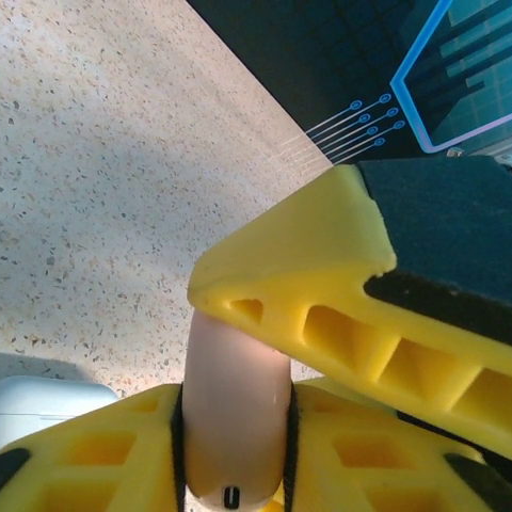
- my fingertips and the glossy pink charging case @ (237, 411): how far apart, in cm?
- 2 cm
